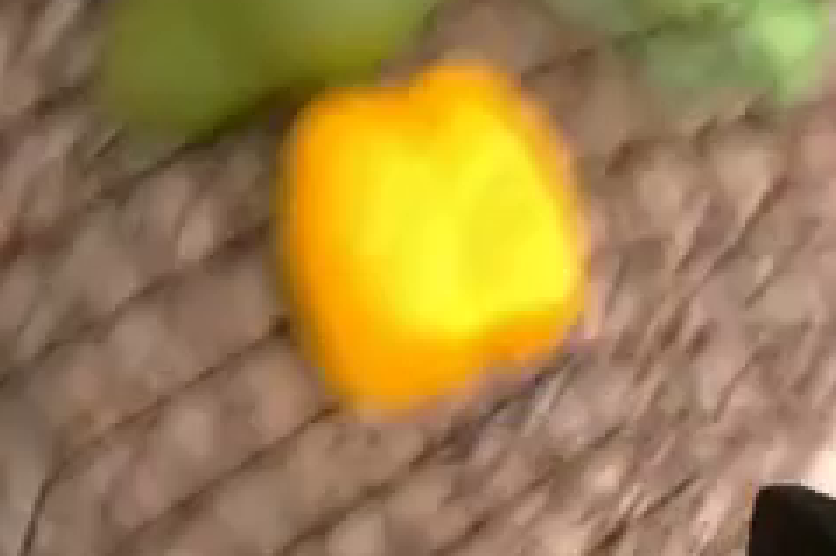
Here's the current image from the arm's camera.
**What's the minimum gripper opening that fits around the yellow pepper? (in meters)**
0.071 metres.

